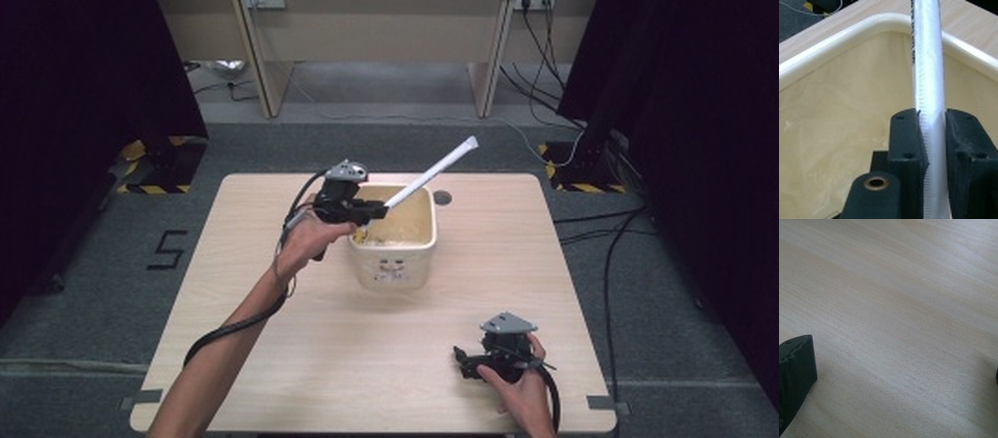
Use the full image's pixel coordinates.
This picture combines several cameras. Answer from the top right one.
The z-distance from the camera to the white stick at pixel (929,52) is 12.6 centimetres.
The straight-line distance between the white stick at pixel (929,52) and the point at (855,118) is 12.1 centimetres.
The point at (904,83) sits 23.7 centimetres from the camera.
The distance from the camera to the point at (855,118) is 23.4 centimetres.
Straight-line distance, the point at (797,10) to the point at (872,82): 144.9 centimetres.
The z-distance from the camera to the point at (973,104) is 20.3 centimetres.
